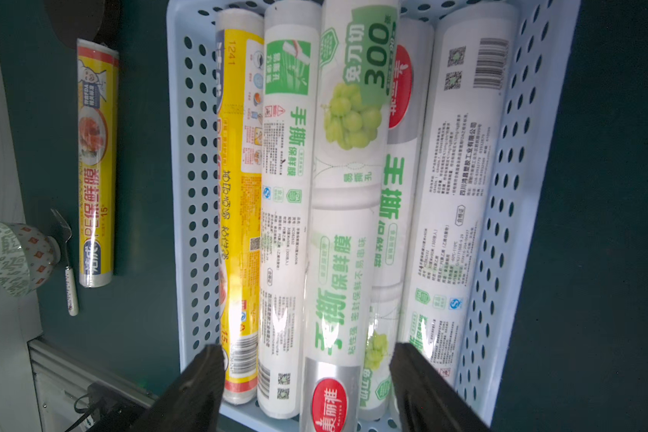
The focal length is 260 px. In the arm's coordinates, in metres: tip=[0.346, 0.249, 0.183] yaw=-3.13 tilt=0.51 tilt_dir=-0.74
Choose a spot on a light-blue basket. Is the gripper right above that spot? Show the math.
Light-blue basket: pixel (545, 31)
Going straight down, the gripper lands at: (353, 284)
Offset right in the picture: about 0.094 m
Offset up in the picture: about 0.138 m
Picture right, in the arm's axes = (cos(yaw), sin(yaw)) = (cos(-3.13), sin(-3.13)) = (-1.000, -0.012)
Picture up, in the arm's axes = (-sin(yaw), cos(yaw)) = (0.012, -1.000)
Move = offset right * picture right + offset up * picture up = 0.094 * (-1.000, -0.012) + 0.138 * (0.012, -1.000) = (-0.092, -0.139) m
Target = tip + move = (0.346, 0.249) + (-0.092, -0.139) = (0.254, 0.110) m
Length of the move = sqrt((-0.092)^2 + (-0.139)^2) = 0.167 m
Lined up (within 0.02 m)? 0.167 >= 0.02, so no
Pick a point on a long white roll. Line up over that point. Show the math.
Long white roll: pixel (474, 35)
Going straight down, the gripper lands at: (353, 284)
Offset right in the picture: about 0.065 m
Offset up in the picture: about 0.150 m
Picture right, in the arm's axes = (cos(yaw), sin(yaw)) = (cos(-3.13), sin(-3.13)) = (-1.000, -0.012)
Picture up, in the arm's axes = (-sin(yaw), cos(yaw)) = (0.012, -1.000)
Move = offset right * picture right + offset up * picture up = 0.065 * (-1.000, -0.012) + 0.150 * (0.012, -1.000) = (-0.063, -0.151) m
Target = tip + move = (0.346, 0.249) + (-0.063, -0.151) = (0.283, 0.098) m
Length of the move = sqrt((-0.063)^2 + (-0.151)^2) = 0.164 m
Lined up to begin with (within 0.02 m)? 0.164 >= 0.02, so no
